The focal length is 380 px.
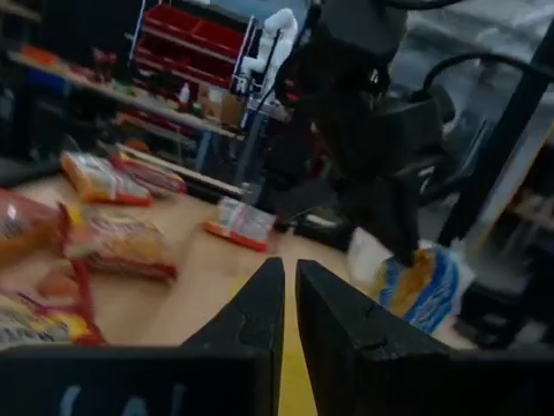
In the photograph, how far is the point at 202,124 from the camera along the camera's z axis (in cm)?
294.4

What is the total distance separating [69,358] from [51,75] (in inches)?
134.84

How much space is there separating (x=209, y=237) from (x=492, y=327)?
0.630 meters

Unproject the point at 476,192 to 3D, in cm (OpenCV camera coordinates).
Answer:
(38.1, -3.0, 73.2)

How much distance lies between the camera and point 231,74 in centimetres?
376.2

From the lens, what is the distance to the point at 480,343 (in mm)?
601

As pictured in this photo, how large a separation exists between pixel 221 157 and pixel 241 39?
50.70 inches

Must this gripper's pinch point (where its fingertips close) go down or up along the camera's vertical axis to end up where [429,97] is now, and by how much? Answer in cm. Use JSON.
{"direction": "up", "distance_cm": 10.4}

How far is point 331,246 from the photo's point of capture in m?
0.769

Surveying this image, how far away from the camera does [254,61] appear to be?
8.820ft

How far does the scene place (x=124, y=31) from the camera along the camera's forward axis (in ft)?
12.040

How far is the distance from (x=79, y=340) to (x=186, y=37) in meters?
3.931

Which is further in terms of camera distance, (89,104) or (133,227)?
(89,104)

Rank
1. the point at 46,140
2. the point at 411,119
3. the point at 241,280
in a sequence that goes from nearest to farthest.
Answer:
the point at 411,119, the point at 241,280, the point at 46,140

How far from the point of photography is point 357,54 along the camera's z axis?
0.277m

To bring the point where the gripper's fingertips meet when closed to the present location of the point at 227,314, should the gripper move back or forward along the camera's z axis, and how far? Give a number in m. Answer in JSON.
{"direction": "back", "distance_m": 0.040}

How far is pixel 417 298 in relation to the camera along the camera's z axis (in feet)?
1.017

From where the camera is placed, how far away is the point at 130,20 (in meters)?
3.644

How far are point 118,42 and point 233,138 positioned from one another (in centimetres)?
182.3

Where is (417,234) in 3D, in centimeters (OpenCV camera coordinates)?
(12.2, 2.3, 33.1)

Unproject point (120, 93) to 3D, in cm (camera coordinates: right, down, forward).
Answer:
(-119.7, -87.7, 279.7)

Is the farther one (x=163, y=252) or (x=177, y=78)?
(x=177, y=78)

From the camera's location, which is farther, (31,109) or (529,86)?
(31,109)

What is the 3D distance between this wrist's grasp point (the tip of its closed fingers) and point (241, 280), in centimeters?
40.9

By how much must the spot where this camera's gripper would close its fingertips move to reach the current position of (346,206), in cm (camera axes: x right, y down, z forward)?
(5.7, -2.2, 22.6)

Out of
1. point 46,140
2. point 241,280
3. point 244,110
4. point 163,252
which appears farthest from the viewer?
point 244,110

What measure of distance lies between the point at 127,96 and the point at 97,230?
2.712 meters
